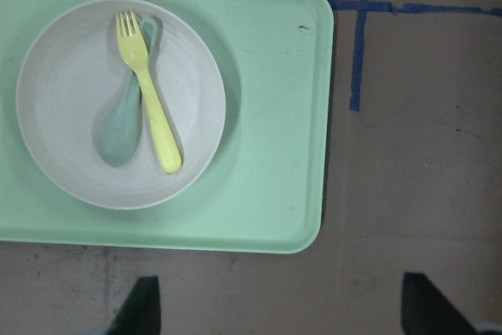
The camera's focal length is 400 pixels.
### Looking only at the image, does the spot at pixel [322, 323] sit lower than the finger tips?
Yes.

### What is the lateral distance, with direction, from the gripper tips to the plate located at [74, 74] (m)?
Looks like 0.187m to the left.

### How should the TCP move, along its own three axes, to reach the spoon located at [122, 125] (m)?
Shift 0.141m to the left, 0.046m up and 0.250m forward.

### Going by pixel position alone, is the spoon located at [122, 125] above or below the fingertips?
The spoon located at [122, 125] appears above the fingertips in the shot.

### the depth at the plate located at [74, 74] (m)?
Estimated at 0.399m.

